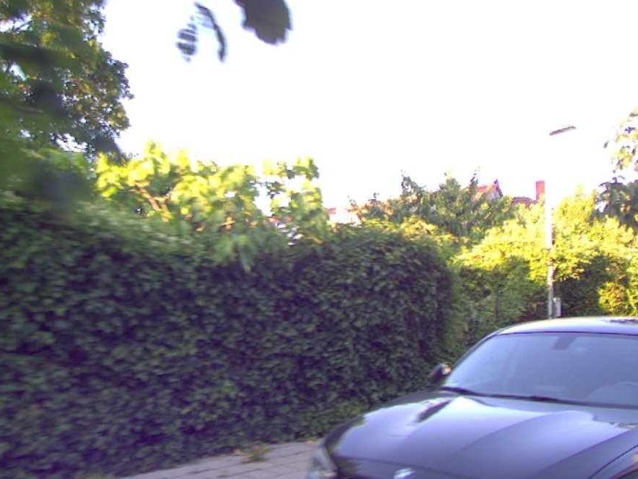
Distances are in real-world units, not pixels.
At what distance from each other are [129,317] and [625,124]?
7181 mm

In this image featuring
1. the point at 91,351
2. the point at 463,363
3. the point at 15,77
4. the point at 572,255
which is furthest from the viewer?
the point at 572,255

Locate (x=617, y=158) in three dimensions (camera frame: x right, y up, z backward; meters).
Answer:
(3.81, 0.98, -10.16)

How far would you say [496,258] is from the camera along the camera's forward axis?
1421 cm

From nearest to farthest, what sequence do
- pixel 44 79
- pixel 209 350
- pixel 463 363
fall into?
pixel 44 79 → pixel 463 363 → pixel 209 350

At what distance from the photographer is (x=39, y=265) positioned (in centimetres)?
562

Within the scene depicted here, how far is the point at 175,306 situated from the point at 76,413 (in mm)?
1493

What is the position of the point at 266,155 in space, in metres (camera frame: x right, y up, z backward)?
(-0.64, 0.93, -8.58)

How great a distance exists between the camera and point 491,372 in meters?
4.66

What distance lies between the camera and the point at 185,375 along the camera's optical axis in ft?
23.2

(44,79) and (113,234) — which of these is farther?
(113,234)

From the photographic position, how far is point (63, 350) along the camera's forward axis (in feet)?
19.4

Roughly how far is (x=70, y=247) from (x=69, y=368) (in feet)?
3.74

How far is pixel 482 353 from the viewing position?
5.03 meters

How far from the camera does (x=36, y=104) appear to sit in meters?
2.35

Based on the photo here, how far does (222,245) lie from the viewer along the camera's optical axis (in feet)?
23.2

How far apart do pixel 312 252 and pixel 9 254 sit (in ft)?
13.7

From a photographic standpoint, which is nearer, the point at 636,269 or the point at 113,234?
the point at 113,234

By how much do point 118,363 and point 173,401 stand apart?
89cm

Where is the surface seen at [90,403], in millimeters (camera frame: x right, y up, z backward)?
(-2019, -1387, -6110)

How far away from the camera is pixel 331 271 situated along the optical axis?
864cm

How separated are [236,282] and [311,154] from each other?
7.68 ft

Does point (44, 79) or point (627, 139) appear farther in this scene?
point (627, 139)
